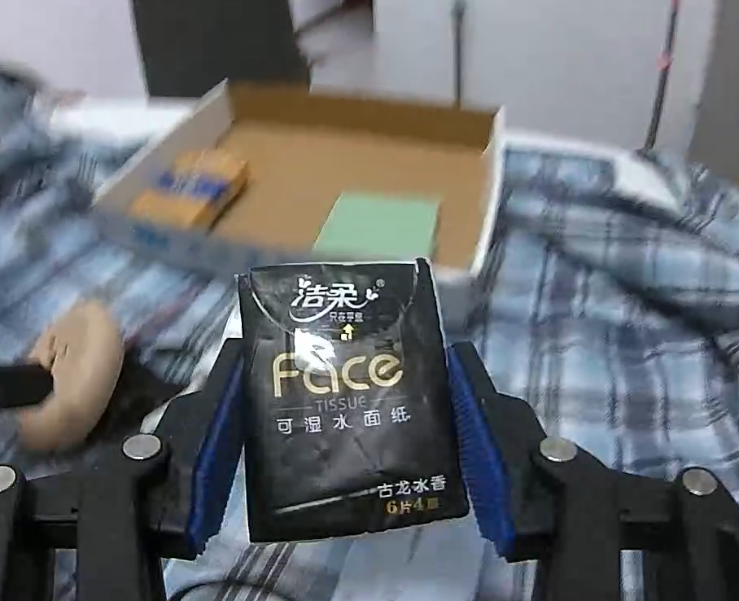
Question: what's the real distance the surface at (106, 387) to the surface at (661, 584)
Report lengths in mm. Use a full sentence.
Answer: distance from the surface at (106, 387) to the surface at (661, 584) is roughly 200mm

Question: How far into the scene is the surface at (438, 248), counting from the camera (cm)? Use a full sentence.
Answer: The distance from the camera to the surface at (438, 248) is 30.3cm.

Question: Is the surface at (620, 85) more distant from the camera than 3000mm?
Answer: no

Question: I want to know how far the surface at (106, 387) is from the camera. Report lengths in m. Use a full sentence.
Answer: The depth of the surface at (106, 387) is 0.187m.

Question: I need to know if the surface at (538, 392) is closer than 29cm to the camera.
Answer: yes

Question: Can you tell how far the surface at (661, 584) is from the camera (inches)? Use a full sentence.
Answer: The distance between the lens and the surface at (661, 584) is 2.5in.

